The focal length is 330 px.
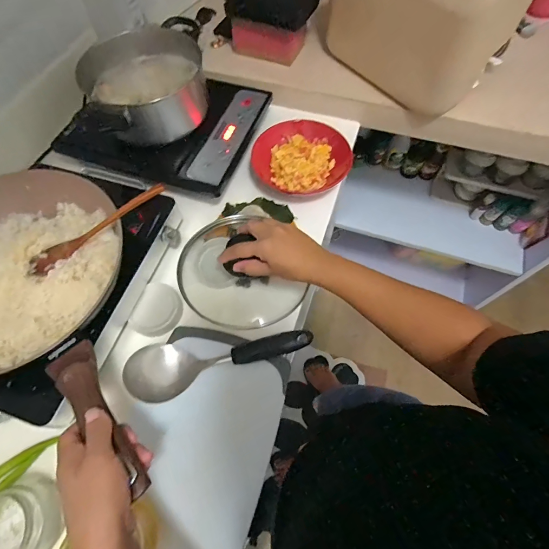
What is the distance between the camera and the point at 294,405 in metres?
1.249

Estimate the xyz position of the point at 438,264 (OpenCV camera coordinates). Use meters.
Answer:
(0.654, -0.040, 1.307)

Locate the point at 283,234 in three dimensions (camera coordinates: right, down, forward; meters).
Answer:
(0.012, -0.051, 0.416)

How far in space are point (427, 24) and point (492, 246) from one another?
74.9 cm

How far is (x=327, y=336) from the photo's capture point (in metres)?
1.333

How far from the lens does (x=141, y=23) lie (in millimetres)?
717

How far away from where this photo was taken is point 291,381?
50.29 inches

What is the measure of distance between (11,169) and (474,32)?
2.710ft

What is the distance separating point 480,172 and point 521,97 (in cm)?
31.0

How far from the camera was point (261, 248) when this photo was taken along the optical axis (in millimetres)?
415

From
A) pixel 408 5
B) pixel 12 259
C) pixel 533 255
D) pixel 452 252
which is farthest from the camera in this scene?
pixel 452 252

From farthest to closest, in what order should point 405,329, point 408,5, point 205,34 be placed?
1. point 205,34
2. point 408,5
3. point 405,329

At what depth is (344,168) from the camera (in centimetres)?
59.2

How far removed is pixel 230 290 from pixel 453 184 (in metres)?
0.855

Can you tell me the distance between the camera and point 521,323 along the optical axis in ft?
5.015

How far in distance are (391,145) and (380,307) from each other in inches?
34.13

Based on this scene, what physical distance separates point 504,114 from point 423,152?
330mm

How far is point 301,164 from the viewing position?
58.6cm

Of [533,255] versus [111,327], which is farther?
[533,255]

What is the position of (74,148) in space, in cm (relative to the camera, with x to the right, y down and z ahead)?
(-37.4, -23.6, 61.1)

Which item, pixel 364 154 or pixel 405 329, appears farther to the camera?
pixel 364 154

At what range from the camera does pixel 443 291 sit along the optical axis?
1.372 m

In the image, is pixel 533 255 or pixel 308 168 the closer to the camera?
pixel 308 168
